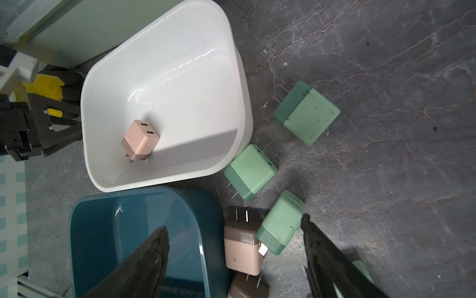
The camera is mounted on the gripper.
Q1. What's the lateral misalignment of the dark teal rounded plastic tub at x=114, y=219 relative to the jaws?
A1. Left 8.7 inches

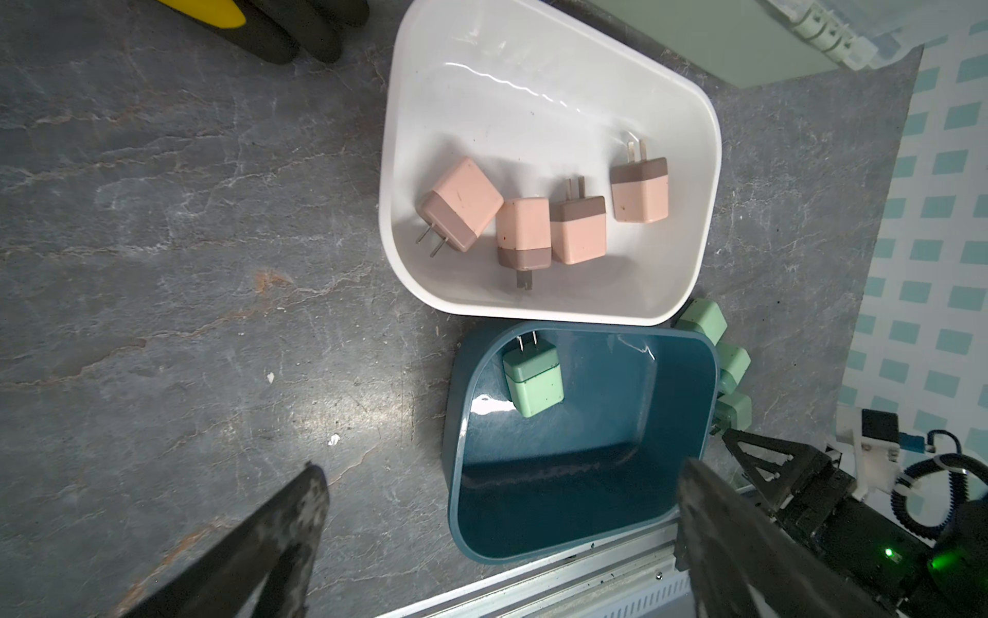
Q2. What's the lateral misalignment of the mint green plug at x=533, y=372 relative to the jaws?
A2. Right 1.1 inches

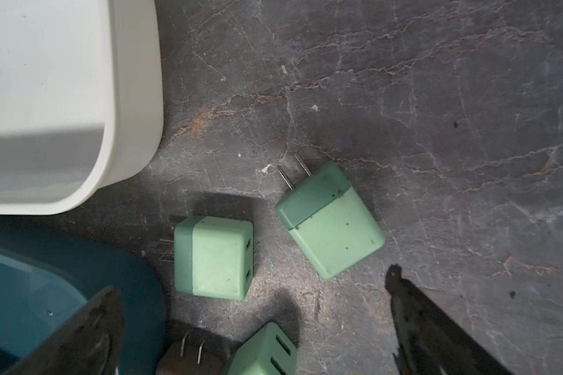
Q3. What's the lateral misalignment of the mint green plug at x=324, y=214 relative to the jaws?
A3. Right 1.4 inches

